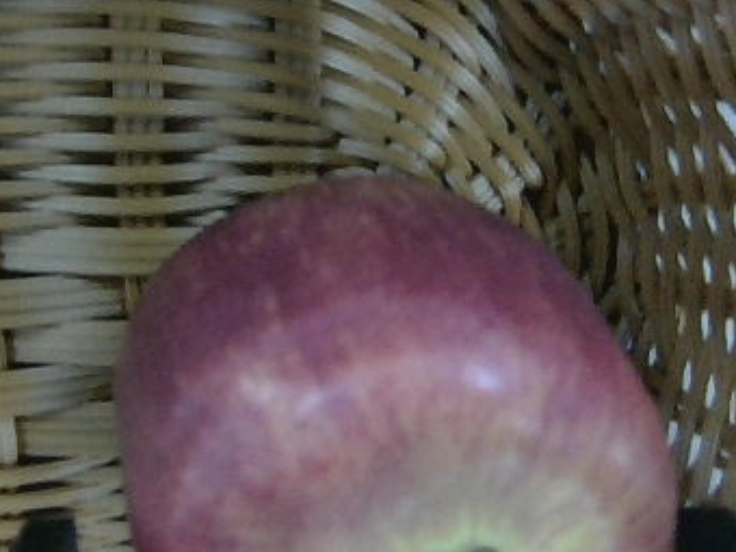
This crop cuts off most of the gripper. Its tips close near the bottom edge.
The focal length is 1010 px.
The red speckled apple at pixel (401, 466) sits 5 centimetres from the gripper's fingertips.
